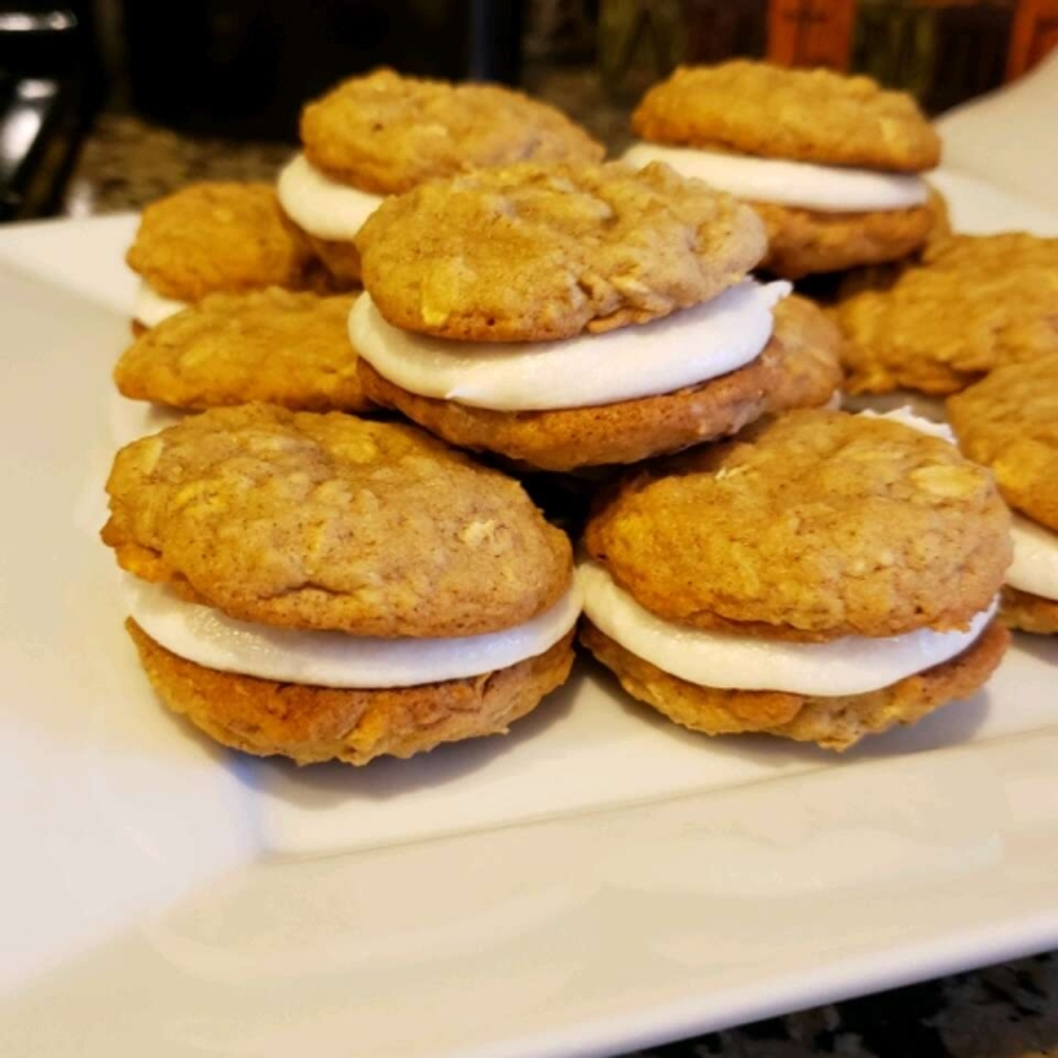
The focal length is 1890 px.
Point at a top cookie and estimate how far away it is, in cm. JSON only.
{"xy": [332, 524], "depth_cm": 28.7}
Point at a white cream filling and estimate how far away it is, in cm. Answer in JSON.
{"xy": [335, 646], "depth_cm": 29.0}
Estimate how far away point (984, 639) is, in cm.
31.7
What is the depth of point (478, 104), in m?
0.384
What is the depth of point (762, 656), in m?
0.301
